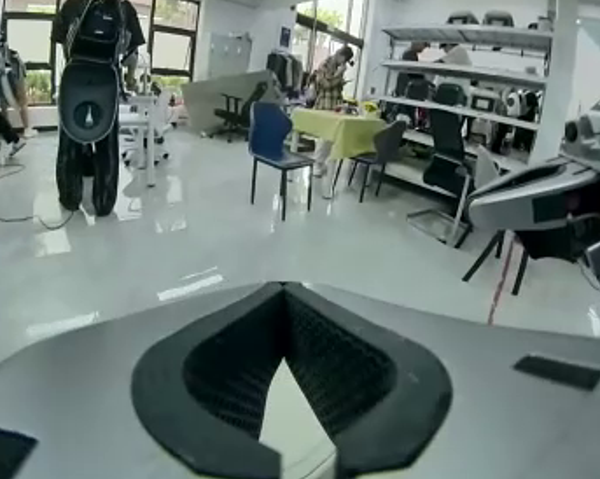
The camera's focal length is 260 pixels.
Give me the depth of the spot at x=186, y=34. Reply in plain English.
The camera is 3.68 metres from the spot at x=186, y=34.
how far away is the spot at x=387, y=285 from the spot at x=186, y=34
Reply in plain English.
That's roughly 5.30 metres.
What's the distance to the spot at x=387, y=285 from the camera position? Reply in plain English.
1.52 metres from the camera.
